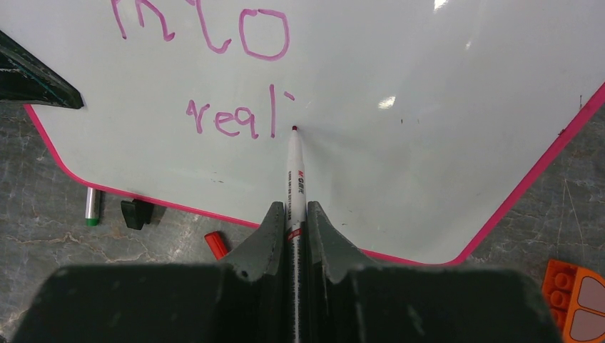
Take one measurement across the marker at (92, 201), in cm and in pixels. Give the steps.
Physical span ~ 3.4 cm
Opposite edges: (91, 225), (93, 189)
Span in pixels = sqrt((93 - 91)**2 + (225 - 189)**2) = 36 px
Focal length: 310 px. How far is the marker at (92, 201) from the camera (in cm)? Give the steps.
Depth = focal length * physical span / span in pixels = 310 * 3.4 / 36 = 29.3 cm
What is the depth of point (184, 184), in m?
0.249
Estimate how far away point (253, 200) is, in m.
0.245
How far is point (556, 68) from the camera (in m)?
0.141
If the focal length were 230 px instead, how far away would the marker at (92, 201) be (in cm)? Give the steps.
Depth = focal length * physical span / span in pixels = 230 * 3.4 / 36 = 21.7 cm
